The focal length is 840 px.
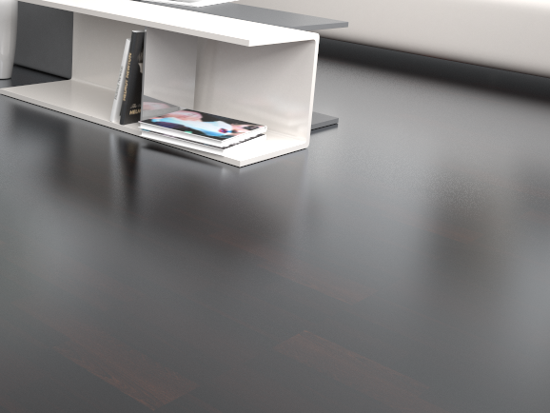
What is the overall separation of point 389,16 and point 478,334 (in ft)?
8.68

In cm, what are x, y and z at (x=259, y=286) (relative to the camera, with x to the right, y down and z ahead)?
(-3, 13, 142)

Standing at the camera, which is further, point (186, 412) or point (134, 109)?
point (134, 109)

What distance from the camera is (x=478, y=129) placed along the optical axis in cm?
266

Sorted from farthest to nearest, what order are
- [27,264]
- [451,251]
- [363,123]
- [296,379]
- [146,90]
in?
[363,123] → [146,90] → [451,251] → [27,264] → [296,379]

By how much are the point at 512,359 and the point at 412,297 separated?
0.22 metres

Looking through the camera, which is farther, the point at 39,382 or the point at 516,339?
the point at 516,339

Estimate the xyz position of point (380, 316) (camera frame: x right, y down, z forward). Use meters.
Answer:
(0.17, 0.17, 1.35)

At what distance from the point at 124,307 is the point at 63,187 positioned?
0.58 metres

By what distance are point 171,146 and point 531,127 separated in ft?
4.11

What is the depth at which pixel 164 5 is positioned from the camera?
2.52 meters

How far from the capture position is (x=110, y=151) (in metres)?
2.09

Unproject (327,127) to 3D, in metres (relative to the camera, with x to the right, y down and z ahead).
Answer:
(0.16, -0.24, 2.53)

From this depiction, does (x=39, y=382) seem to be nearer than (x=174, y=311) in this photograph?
Yes

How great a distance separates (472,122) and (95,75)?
125 cm

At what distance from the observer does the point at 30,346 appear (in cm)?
118

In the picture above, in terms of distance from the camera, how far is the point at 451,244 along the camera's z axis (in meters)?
1.68

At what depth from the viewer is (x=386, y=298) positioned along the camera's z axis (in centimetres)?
142

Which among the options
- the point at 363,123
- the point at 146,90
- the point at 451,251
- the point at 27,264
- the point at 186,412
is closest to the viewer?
the point at 186,412

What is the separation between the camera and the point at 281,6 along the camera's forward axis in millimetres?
4084

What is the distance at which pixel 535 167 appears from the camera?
2.29m

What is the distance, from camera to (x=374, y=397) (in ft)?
3.71

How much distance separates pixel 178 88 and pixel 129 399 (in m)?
1.40
